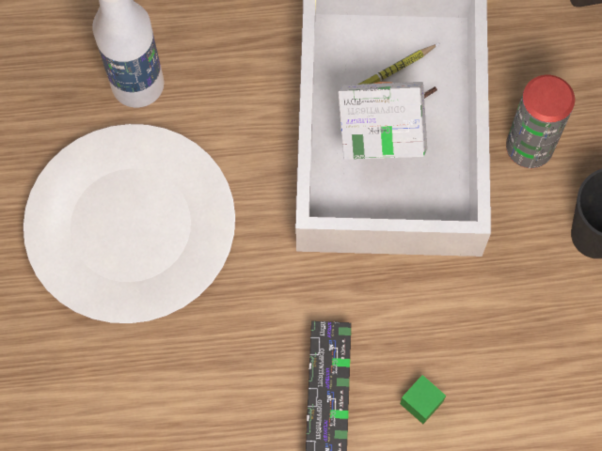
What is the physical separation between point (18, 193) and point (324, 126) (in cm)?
34.5

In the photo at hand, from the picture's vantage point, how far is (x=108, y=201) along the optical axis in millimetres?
1466

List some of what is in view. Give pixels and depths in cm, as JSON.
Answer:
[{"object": "can", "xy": [540, 120], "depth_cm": 135.9}, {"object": "plate", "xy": [129, 224], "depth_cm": 145.7}]

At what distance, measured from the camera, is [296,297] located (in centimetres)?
143.3

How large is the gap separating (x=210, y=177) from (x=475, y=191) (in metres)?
0.288

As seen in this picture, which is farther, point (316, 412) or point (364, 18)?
point (364, 18)

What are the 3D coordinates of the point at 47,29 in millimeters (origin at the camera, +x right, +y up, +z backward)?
(-291, 225, -1541)

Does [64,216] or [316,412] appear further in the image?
[64,216]

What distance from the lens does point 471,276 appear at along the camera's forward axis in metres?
1.439

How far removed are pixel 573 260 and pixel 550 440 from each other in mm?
198

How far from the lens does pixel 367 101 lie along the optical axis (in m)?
1.383

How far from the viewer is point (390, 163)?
4.857 feet

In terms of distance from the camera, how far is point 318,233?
4.567ft

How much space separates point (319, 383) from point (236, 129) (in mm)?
315

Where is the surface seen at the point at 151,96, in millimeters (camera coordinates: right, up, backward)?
(-166, 144, -1495)

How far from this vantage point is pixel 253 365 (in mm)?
1408

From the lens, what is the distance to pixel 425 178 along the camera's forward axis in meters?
1.474
